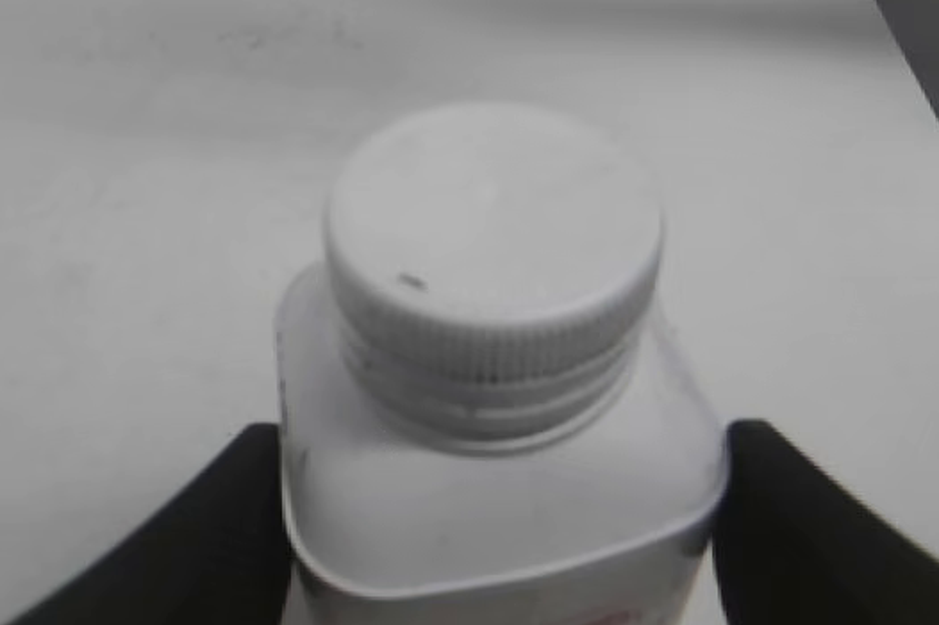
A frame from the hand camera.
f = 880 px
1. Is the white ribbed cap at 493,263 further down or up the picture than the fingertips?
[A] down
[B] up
B
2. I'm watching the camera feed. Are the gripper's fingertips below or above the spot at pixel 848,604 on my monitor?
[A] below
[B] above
B
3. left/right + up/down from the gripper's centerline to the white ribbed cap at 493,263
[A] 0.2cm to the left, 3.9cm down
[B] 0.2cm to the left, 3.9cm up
B
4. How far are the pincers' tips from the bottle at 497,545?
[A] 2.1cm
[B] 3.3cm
A
